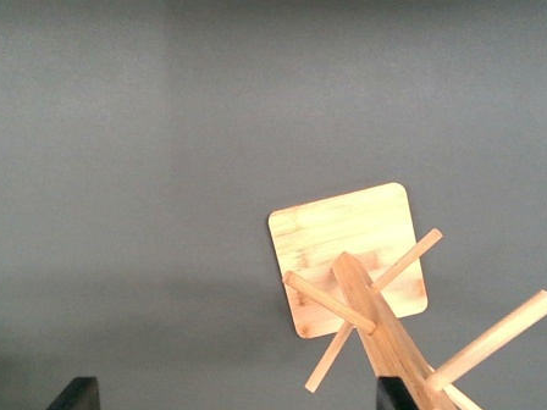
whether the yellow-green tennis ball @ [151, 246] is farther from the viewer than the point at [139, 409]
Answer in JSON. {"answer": null}
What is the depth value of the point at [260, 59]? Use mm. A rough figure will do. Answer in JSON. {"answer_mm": 538}
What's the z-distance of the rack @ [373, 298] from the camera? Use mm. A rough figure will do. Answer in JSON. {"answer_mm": 386}
